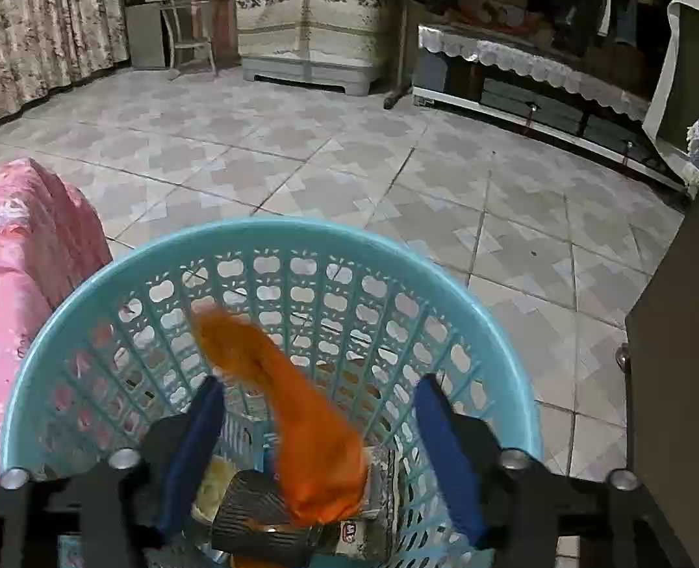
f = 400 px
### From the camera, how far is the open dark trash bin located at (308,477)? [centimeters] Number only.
Not in this picture.

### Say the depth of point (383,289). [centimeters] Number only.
24

